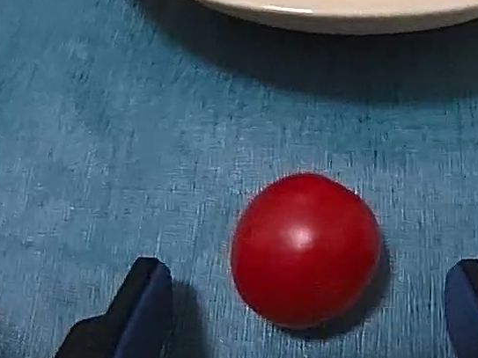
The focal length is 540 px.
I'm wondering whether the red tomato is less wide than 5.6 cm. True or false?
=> true
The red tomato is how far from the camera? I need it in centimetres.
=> 10.6 cm
